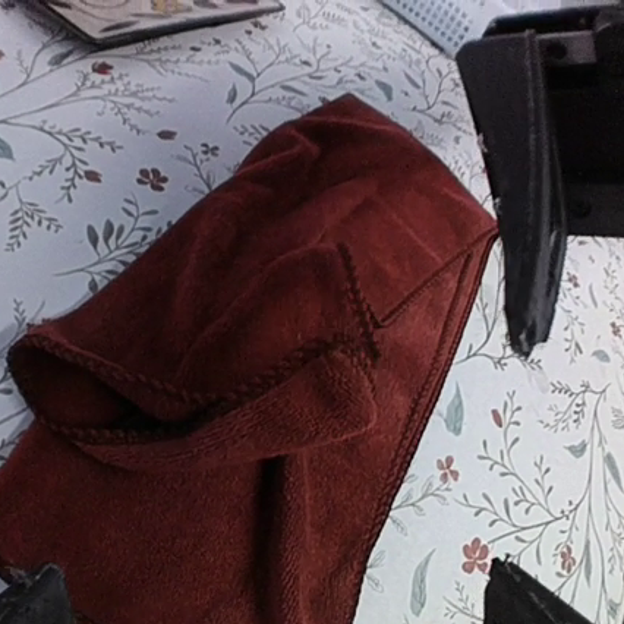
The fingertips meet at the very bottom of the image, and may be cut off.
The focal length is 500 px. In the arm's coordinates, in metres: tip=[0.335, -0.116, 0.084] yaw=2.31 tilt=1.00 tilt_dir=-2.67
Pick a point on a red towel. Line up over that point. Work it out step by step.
Red towel: at (232, 403)
Going straight down, the gripper lands at: (193, 594)
Offset right in the image: about -0.003 m
Offset up in the image: about 0.055 m
Image right, in the arm's axes = (cos(yaw), sin(yaw)) = (cos(2.31), sin(2.31)) = (-0.674, 0.739)
Image up, in the arm's axes = (-sin(yaw), cos(yaw)) = (-0.739, -0.674)
Move = offset right * image right + offset up * image up = -0.003 * (-0.674, 0.739) + 0.055 * (-0.739, -0.674) = (-0.039, -0.039) m
Target = tip + move = (0.335, -0.116) + (-0.039, -0.039) = (0.296, -0.155) m
Distance to move = sqrt((-0.039)^2 + (-0.039)^2) = 0.055 m
Lined up to begin with (within 0.02 m)? 0.055 >= 0.02, so no
